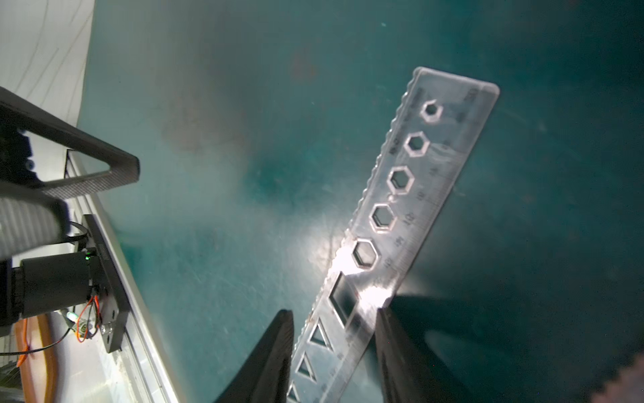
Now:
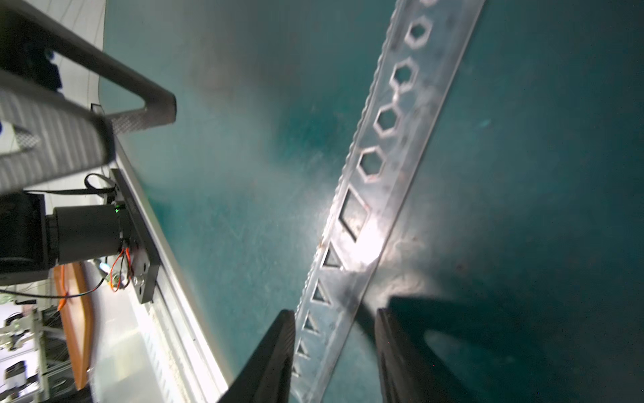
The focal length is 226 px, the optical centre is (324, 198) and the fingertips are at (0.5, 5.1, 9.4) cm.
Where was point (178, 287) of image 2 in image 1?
[146, 333]
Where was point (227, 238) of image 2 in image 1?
[191, 283]
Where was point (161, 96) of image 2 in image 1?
[124, 159]
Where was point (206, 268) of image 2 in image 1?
[173, 312]
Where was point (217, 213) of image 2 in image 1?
[182, 260]
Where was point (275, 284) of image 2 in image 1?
[232, 326]
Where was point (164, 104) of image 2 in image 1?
[127, 167]
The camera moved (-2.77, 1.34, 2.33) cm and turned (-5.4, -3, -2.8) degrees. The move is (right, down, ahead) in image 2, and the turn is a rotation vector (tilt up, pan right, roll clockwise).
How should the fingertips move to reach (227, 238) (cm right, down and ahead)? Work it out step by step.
Match in image 1: (191, 283)
Lens distortion: small
Without the rotation = (191, 283) rotated by (5.4, 3, 2.8) degrees = (207, 252)
Disparity in x = 207 - 227 = -20 px
Pixels from centre = 207 - 324 = -117 px
Depth = (focal length * move right - pixels from centre * move ahead) / disparity = (226 * (-2.77) - (-117) * 2.33) / (-20) = (-626.02 - (-272.61)) / (-20) = -353.41 / (-20) = 17.7 cm
Right of the camera: about -7.6 cm
Down from the camera: about 2.9 cm
From the fingertips = (right, down, depth) - fingertips = (-7.6, 2.9, 17.7) - (0.5, 5.1, 9.4) = (-8.1, -2.2, 8.3) cm
Between the fingers? no
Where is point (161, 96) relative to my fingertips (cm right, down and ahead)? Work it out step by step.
Match in image 1: (124, 159)
Lens distortion: small, but non-square pixels can throw off triangulation
Estimated depth: about 11.8 cm
Right of the camera: about -8.6 cm
Down from the camera: about -5.0 cm
From the fingertips = (right, down, depth) - fingertips = (-8.6, -5.0, 11.8) - (0.5, 5.1, 9.4) = (-9.1, -10.1, 2.4) cm
Between the fingers? no
